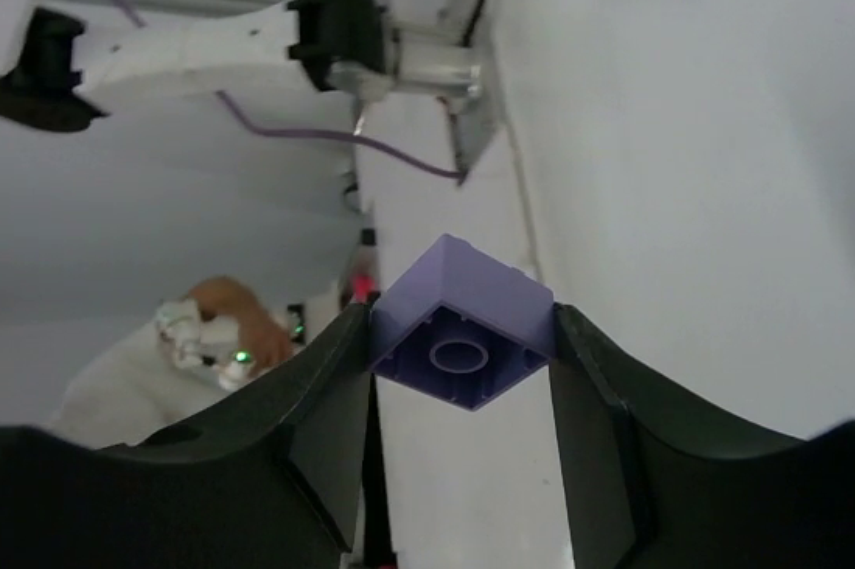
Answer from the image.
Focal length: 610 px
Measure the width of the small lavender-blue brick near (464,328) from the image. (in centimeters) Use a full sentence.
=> The width across the small lavender-blue brick near (464,328) works out to 3.8 cm.
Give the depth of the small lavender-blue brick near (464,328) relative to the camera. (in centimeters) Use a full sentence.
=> The z-distance from the camera to the small lavender-blue brick near (464,328) is 13.4 cm.
